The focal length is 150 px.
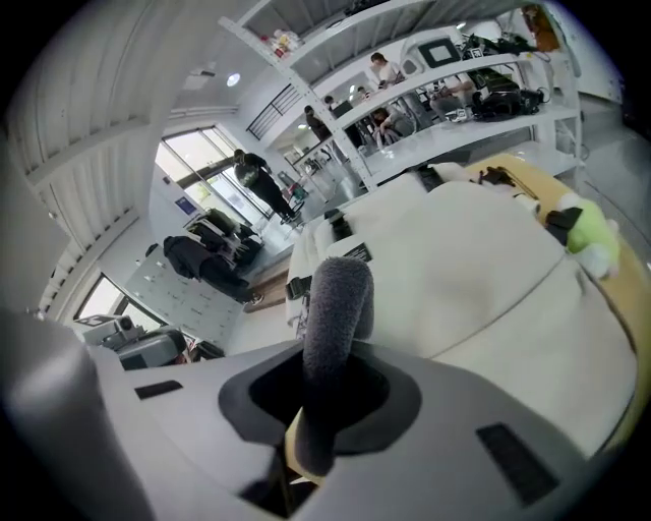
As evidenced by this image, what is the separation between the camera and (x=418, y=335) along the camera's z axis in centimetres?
10.5

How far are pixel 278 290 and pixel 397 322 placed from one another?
1923mm

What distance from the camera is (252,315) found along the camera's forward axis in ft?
7.067

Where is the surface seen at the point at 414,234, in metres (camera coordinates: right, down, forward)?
(0.098, -0.032, 0.152)

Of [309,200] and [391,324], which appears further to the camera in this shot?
[309,200]

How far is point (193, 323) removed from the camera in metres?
1.911

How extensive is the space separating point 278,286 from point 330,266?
2012 millimetres

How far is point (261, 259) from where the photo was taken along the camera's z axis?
2.545 metres

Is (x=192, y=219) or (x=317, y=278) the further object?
(x=192, y=219)

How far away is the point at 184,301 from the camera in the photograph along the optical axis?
190.1 centimetres

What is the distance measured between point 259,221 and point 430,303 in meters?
5.168

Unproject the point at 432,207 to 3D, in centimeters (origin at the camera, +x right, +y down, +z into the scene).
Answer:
(12.9, -6.9, 15.5)

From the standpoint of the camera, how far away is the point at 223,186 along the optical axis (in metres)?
3.929

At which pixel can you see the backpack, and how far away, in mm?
[467, 266], 102 mm

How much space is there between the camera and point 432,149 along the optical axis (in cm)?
64.3

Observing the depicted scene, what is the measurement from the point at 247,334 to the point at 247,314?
0.425 meters

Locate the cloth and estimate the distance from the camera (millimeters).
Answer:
(335, 304), 73 millimeters

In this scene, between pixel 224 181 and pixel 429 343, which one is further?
pixel 224 181

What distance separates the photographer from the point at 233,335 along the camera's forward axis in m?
2.177
